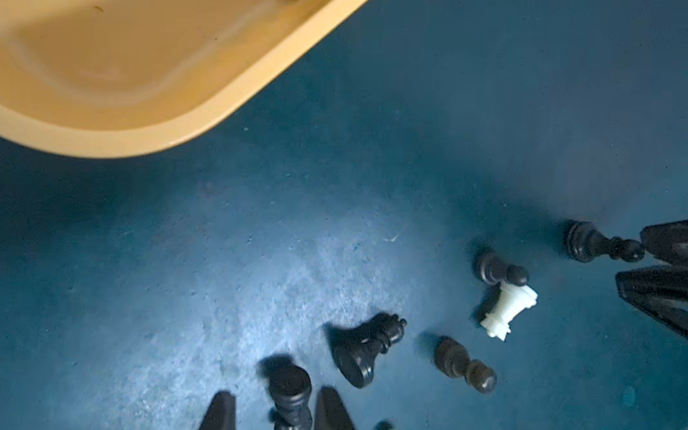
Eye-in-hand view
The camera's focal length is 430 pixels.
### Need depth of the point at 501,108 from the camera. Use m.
0.227

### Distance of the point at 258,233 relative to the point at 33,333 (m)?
0.088

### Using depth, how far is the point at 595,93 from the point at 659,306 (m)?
0.104

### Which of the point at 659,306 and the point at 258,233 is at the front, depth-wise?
point at 258,233

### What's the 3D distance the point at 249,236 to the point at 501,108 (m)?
0.139

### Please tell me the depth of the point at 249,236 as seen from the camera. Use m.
0.173

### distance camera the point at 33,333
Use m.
0.140

